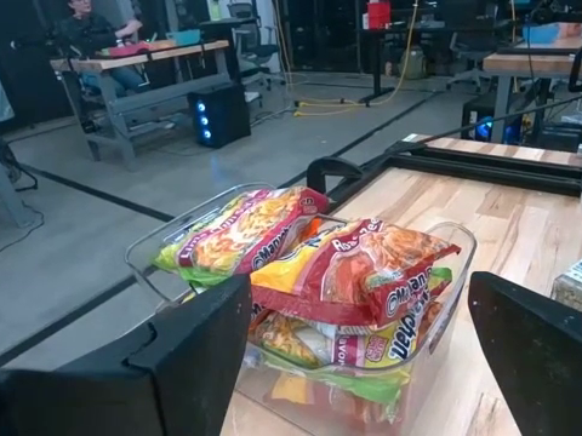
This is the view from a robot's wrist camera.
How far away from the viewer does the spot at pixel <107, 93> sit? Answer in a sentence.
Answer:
The camera is 10.9 ft from the spot at pixel <107, 93>.
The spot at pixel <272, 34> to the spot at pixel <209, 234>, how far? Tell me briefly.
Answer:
Looks like 18.6 ft.
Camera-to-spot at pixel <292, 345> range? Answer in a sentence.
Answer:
The camera is 0.9 ft from the spot at pixel <292, 345>.
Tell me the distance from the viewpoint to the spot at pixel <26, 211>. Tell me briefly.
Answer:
Depth: 9.6 ft.
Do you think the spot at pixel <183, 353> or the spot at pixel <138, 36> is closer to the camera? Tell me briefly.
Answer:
Should be the spot at pixel <183, 353>.
